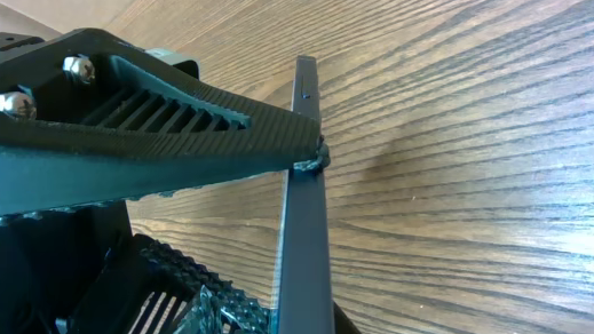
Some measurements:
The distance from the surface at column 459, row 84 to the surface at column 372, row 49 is 0.07 m.
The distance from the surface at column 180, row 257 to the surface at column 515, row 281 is 0.15 m.
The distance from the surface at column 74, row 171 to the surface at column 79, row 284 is 0.08 m.
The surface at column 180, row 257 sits 0.15 m from the camera.
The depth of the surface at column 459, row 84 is 0.21 m.
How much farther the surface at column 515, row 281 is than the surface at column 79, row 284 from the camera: 0.04 m.
